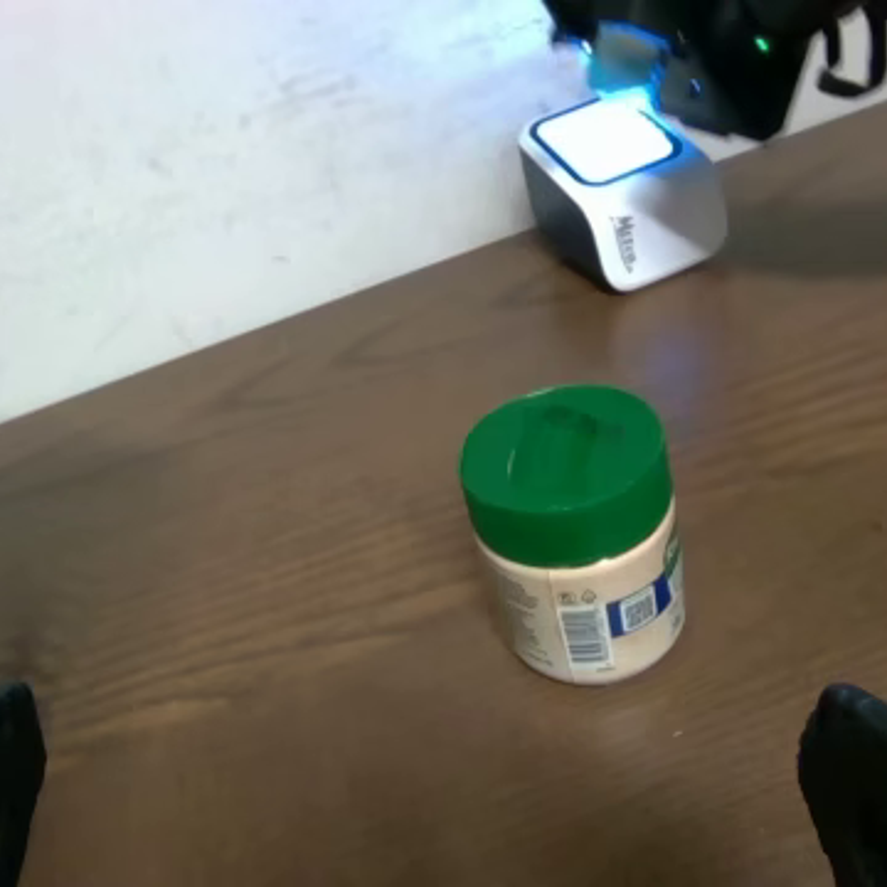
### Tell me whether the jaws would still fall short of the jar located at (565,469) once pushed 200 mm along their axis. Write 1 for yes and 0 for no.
0

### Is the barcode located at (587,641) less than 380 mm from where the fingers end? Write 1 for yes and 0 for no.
1

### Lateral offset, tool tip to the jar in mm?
47 mm right or so.

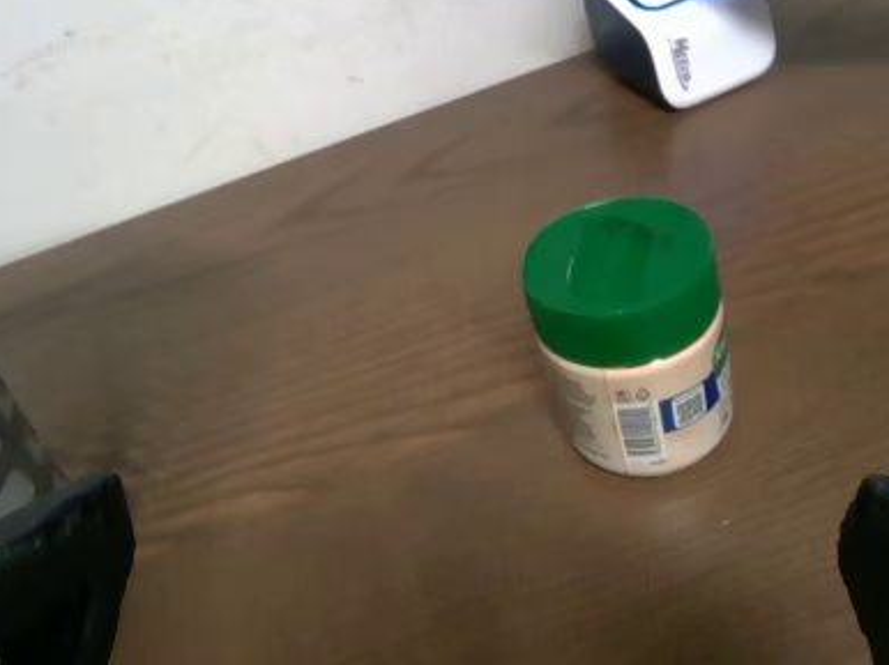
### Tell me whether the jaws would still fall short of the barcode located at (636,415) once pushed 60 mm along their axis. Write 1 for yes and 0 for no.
1

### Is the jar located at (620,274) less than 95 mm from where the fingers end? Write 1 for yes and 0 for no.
0

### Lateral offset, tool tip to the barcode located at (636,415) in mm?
54 mm right or so.

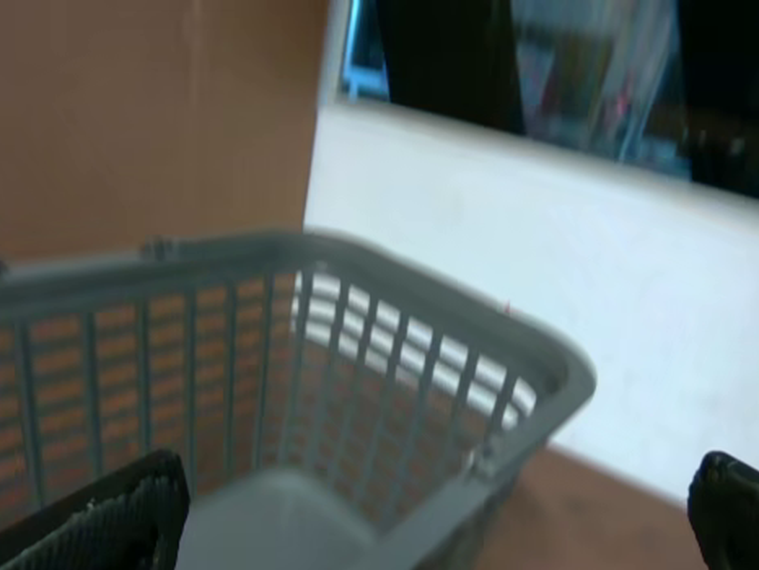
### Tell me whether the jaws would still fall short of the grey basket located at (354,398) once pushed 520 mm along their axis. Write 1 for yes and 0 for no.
0

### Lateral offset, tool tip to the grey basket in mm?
73 mm left or so.

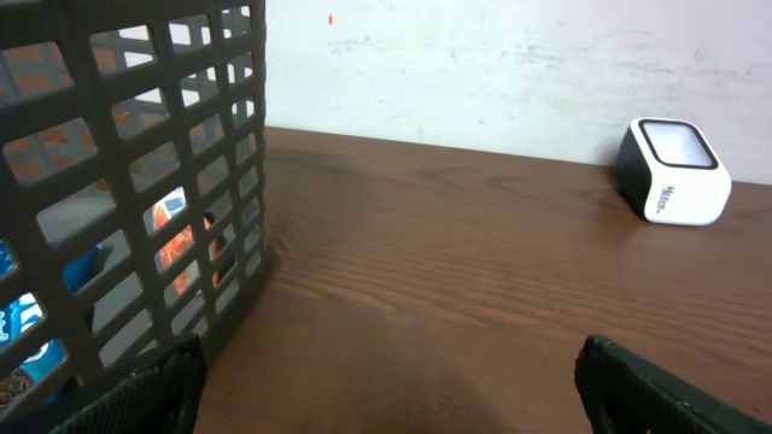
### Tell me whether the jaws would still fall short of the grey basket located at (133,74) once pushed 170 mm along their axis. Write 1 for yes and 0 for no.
0

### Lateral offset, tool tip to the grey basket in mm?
92 mm left or so.

